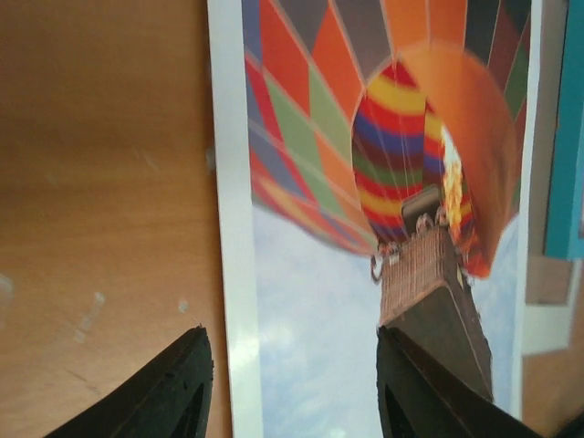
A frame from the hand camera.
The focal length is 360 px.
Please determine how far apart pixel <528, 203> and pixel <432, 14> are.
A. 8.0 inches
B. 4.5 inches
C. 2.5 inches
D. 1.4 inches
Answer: A. 8.0 inches
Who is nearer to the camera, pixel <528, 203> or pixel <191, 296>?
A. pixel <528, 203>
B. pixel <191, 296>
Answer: B. pixel <191, 296>
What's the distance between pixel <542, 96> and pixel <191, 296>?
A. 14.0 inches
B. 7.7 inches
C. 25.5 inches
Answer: A. 14.0 inches
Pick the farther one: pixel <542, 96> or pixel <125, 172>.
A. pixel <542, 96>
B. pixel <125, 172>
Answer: A. pixel <542, 96>
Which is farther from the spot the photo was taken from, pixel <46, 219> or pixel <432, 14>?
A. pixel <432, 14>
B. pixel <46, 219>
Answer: A. pixel <432, 14>
